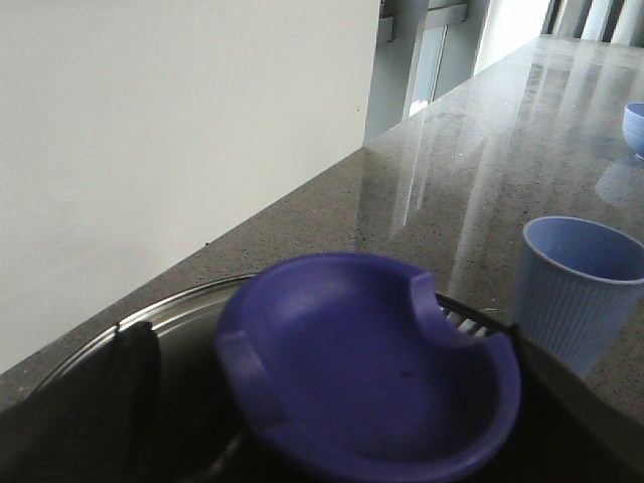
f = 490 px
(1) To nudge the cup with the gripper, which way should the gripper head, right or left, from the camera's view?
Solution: right
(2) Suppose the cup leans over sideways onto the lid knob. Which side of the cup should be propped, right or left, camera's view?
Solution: left
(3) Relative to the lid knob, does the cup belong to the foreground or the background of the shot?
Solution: the background
